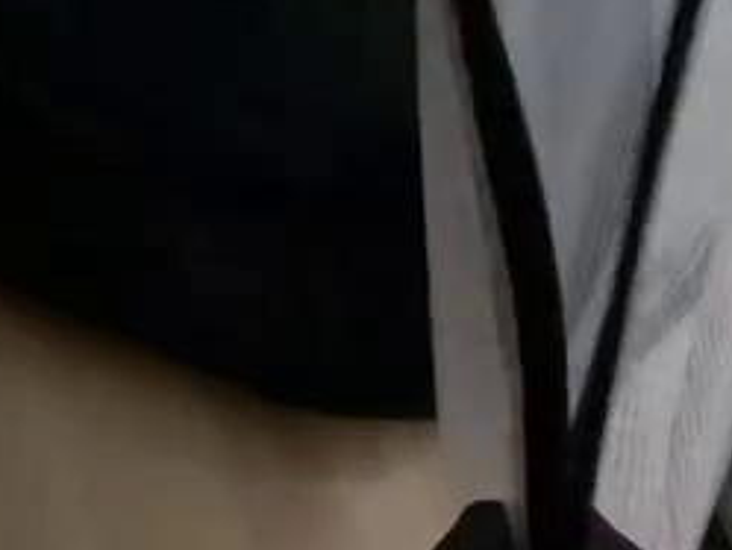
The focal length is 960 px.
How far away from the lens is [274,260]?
0.249m

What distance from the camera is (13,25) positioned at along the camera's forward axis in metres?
0.202

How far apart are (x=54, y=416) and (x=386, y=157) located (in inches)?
4.59

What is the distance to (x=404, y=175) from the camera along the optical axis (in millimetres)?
280

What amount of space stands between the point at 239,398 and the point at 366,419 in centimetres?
4.3

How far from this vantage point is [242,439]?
25.8cm

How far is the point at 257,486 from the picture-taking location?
255 mm

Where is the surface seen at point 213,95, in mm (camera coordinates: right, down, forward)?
(-36, -43, 240)

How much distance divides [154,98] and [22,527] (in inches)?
3.89

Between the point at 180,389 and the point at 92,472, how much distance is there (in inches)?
1.49

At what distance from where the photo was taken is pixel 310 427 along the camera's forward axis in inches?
11.07

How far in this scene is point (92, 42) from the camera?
0.709ft

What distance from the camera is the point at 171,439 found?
240 millimetres

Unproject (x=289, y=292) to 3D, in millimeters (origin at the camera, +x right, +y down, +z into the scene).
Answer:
(-20, 5, 253)

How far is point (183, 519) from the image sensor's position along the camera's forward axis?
0.231 m

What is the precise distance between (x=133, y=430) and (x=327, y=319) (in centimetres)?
6.1

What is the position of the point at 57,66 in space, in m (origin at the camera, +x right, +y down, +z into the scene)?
(-0.064, -0.043, 0.209)
